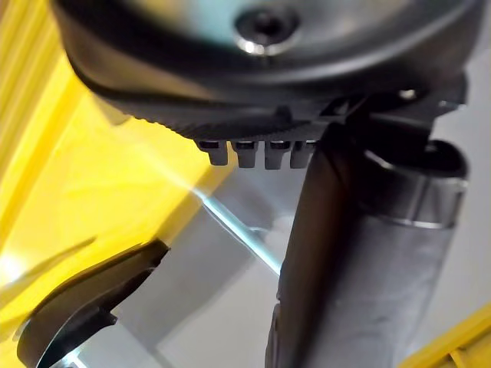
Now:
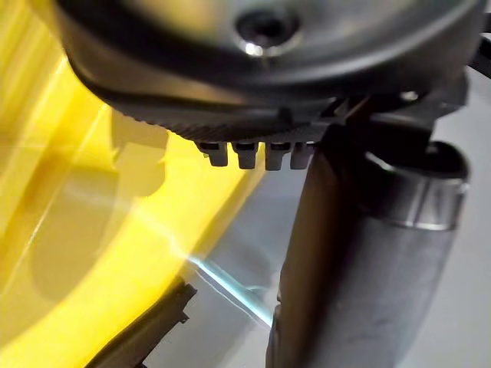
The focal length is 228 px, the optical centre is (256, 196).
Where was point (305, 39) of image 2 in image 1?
moved
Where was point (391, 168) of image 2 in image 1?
on the gripper
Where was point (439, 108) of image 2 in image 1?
on the gripper
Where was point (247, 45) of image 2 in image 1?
moved
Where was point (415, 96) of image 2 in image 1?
on the gripper
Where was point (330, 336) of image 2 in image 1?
on the gripper
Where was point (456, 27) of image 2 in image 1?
on the gripper
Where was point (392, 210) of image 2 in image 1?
on the gripper
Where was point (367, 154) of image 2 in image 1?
on the gripper
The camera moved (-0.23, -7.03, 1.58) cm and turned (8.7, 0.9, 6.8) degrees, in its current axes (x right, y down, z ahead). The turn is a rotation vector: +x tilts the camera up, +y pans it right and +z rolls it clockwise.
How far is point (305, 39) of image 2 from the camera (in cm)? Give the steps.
Match in image 1: it moved, so can't triangulate
Depth by eye ~ 4.2 cm
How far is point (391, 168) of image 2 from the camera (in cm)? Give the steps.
Match in image 1: it moves with the camera, so can't triangulate
Depth by eye ~ 4.4 cm
